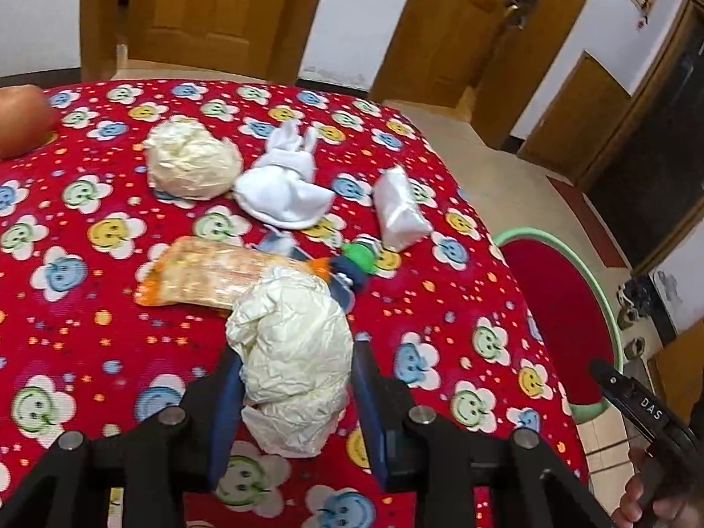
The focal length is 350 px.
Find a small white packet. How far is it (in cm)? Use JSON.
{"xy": [403, 226], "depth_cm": 24.7}
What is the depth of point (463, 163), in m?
1.614
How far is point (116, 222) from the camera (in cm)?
21.4
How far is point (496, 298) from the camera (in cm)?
26.0
